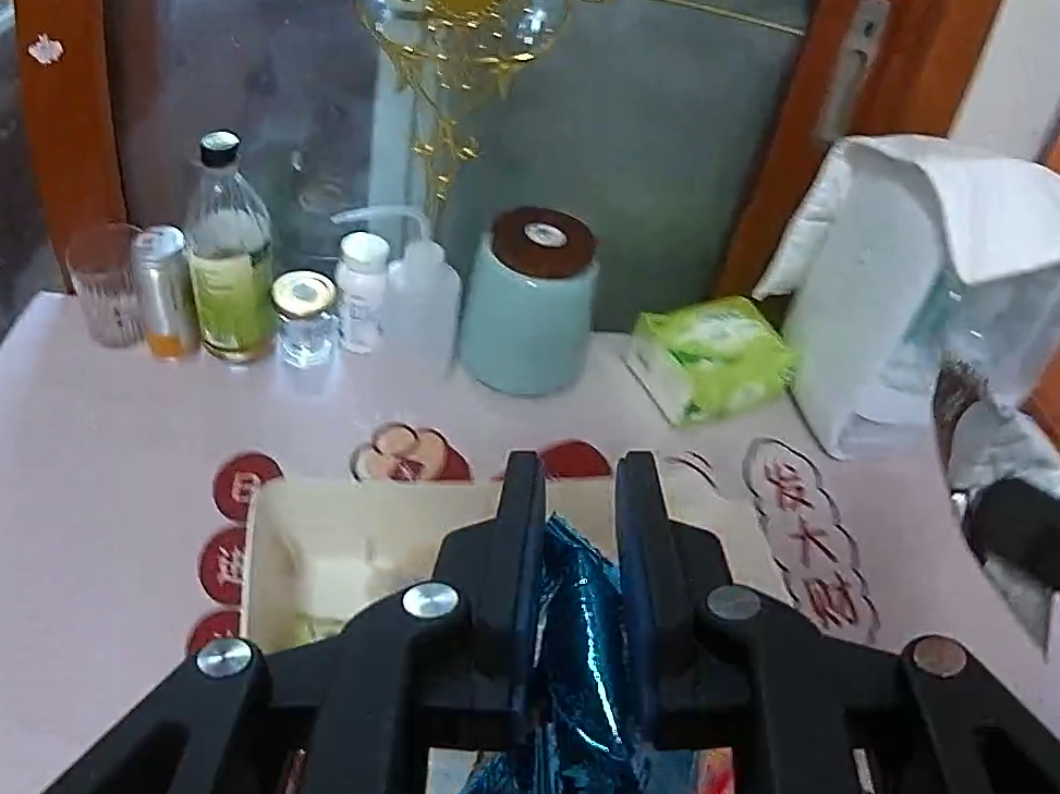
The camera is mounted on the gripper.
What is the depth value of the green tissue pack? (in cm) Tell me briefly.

57.1 cm or so.

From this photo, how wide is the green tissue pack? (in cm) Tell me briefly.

Roughly 14.5 cm.

